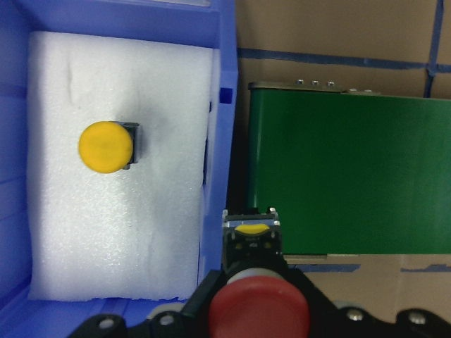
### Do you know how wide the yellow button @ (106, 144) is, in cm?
4

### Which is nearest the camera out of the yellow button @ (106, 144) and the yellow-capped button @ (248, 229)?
yellow-capped button

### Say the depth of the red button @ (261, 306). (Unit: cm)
12

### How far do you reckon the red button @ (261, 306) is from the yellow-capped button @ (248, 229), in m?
0.05

